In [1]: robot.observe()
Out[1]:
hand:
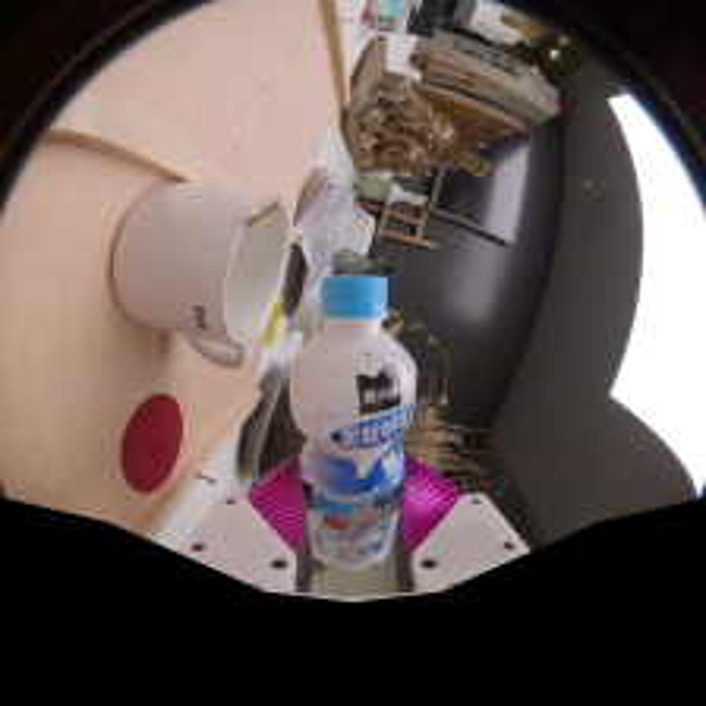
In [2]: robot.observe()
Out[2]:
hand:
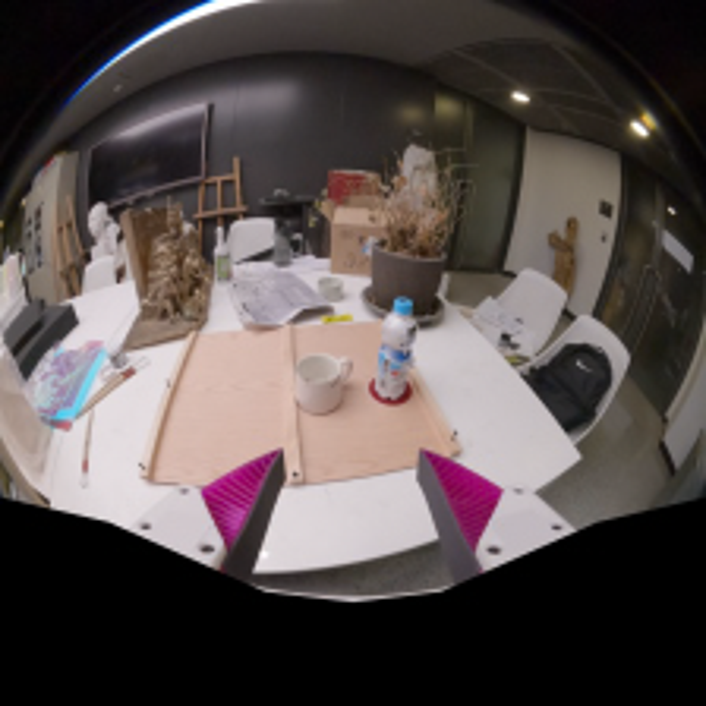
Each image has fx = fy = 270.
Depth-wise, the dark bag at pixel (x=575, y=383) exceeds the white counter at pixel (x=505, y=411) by 277 millimetres.
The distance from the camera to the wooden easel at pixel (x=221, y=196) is 2067 millimetres.
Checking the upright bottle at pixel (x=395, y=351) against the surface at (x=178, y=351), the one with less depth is the upright bottle at pixel (x=395, y=351).
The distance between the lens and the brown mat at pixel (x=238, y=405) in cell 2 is 507 millimetres.
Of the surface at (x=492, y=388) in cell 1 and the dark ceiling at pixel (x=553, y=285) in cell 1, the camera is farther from the surface at (x=492, y=388) in cell 1.
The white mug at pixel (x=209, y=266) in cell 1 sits 95 millimetres from the camera.
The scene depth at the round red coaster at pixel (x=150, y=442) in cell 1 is 164 millimetres.
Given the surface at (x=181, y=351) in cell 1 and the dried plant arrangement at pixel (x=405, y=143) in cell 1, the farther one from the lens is the dried plant arrangement at pixel (x=405, y=143) in cell 1.
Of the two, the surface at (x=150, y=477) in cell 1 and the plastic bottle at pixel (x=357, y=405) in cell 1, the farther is the surface at (x=150, y=477) in cell 1.
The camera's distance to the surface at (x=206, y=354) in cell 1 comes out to 176 millimetres.
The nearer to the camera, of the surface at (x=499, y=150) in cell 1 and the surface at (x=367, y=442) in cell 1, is the surface at (x=367, y=442) in cell 1.
